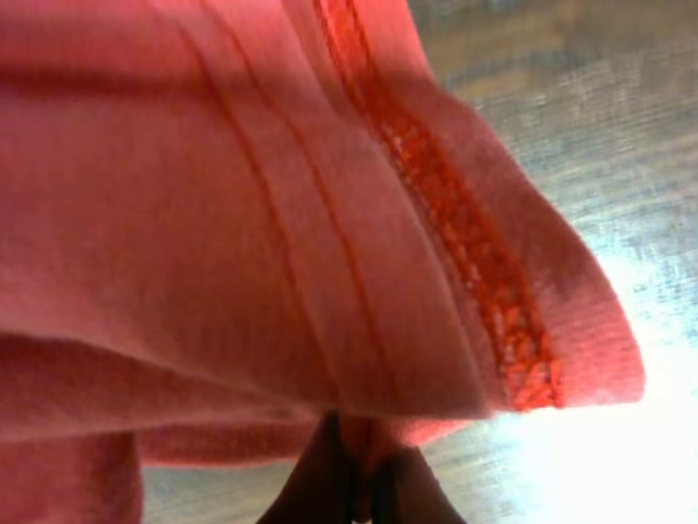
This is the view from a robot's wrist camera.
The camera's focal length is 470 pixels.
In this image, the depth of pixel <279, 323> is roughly 8.6 centimeters.
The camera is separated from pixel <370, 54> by 7.8 centimeters.
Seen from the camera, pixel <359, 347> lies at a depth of 8.6 centimeters.
